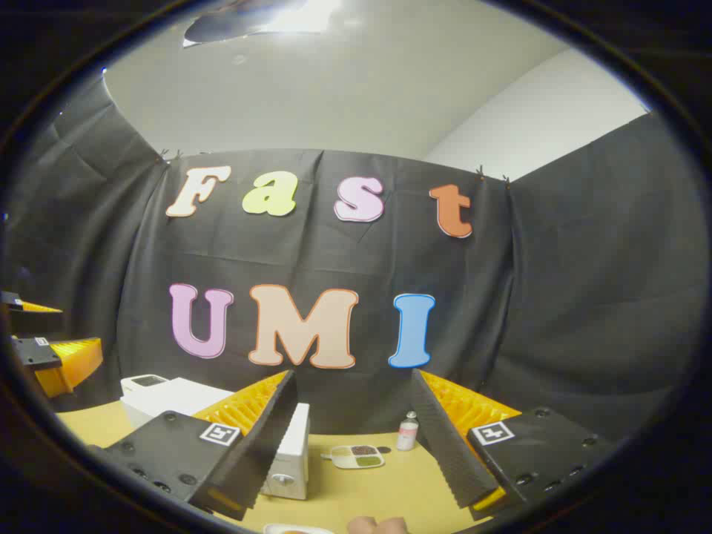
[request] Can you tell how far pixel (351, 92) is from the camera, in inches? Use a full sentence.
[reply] Pixel (351, 92) lies at roughly 58.9 inches from the camera.
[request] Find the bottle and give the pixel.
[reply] (407, 432)
